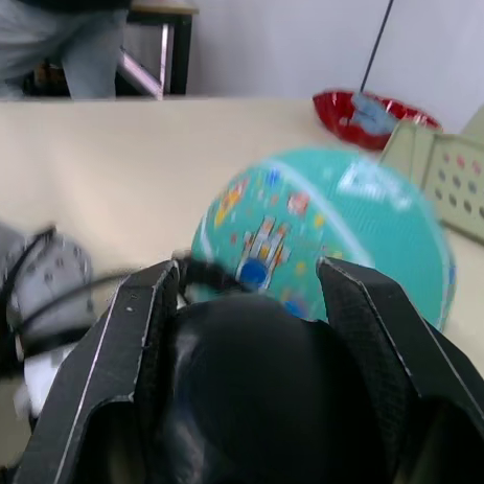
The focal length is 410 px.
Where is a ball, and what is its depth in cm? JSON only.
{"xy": [302, 206], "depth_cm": 21.4}
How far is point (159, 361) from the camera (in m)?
0.071
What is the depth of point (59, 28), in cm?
110.6
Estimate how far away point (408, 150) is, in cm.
49.8
